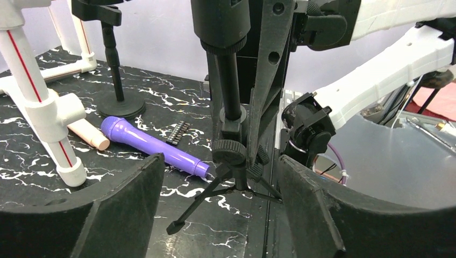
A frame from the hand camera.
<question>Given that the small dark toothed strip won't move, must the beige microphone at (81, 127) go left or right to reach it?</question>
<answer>right</answer>
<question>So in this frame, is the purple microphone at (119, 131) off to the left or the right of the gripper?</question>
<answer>left</answer>
